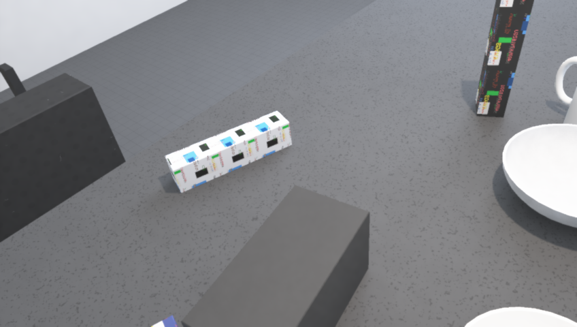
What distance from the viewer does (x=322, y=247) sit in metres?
0.404

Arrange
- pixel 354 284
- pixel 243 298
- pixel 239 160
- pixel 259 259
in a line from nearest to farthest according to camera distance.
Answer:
pixel 243 298 < pixel 259 259 < pixel 354 284 < pixel 239 160

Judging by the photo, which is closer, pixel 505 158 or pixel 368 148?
pixel 505 158

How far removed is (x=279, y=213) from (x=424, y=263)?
17.8 cm

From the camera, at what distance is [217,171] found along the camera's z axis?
0.630 meters

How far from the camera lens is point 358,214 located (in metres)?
0.430

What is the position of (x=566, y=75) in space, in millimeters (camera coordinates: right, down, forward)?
(468, -147, 739)

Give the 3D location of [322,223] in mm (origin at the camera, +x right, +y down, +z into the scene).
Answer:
(33, 58, 426)

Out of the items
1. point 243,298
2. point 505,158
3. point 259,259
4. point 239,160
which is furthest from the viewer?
point 239,160

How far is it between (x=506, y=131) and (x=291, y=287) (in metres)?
0.446

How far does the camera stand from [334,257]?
15.55 inches

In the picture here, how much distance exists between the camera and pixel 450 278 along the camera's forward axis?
47.3cm

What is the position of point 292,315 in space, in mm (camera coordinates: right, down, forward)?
(4, 123, 356)

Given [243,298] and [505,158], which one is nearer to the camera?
[243,298]

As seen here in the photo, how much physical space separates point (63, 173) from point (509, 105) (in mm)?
1417

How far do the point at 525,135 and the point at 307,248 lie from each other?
357 mm

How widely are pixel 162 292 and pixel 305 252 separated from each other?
19.6 centimetres

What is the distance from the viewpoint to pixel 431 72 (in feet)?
2.600

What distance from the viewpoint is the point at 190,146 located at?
2.055 feet

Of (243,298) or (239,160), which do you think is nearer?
(243,298)

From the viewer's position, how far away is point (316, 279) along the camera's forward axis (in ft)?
1.244

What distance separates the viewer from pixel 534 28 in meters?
0.877

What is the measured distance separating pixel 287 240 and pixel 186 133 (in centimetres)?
37.6
